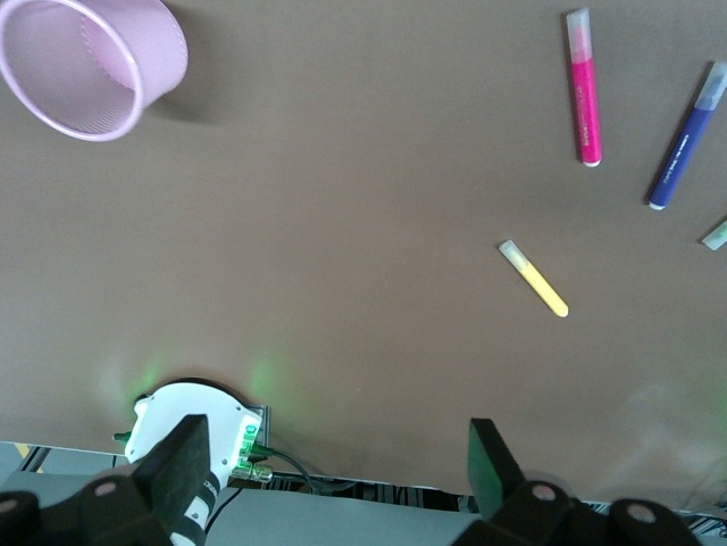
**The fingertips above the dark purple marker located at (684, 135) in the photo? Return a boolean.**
False.

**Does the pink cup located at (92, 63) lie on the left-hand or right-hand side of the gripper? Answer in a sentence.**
In the photo, the pink cup located at (92, 63) is found to the left of the gripper.

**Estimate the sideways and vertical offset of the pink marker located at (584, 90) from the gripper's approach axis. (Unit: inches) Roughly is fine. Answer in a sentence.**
It's 8 in right and 8 in up in the gripper's frame.

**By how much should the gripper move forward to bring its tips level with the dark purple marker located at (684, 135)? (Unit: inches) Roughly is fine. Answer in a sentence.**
Moving straight along its axis, the tool tip reaches the level of the dark purple marker located at (684, 135) after 9 in.

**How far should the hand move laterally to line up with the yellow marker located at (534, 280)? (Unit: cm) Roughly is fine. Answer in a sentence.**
The left/right gap between the gripper fingers and the yellow marker located at (534, 280) measures 20 cm right.

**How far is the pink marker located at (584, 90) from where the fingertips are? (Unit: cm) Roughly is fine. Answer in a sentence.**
The separation between the fingertips and the pink marker located at (584, 90) measures 35 cm.

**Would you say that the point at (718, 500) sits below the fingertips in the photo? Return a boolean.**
True.

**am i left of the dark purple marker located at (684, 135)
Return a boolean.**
true

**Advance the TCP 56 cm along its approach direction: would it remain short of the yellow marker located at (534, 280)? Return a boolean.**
false

